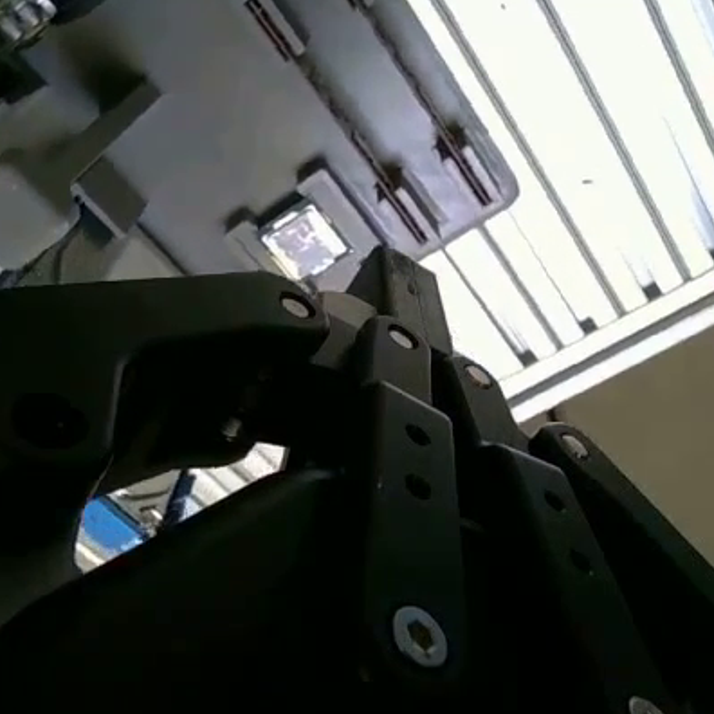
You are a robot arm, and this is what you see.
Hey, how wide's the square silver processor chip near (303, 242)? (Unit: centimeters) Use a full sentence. For the square silver processor chip near (303, 242), the width is 3.5 centimetres.
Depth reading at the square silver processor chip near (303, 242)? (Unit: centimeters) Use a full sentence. The range from the camera to the square silver processor chip near (303, 242) is 35.9 centimetres.
